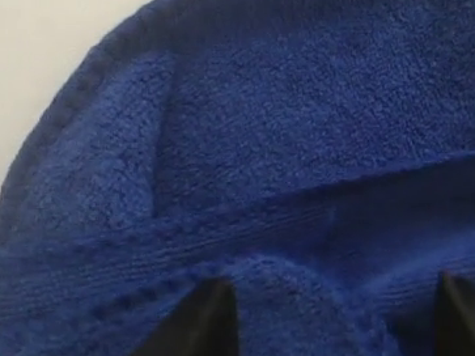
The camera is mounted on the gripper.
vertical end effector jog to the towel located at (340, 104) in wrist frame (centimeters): up 2.5
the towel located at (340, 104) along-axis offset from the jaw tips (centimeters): 6.0
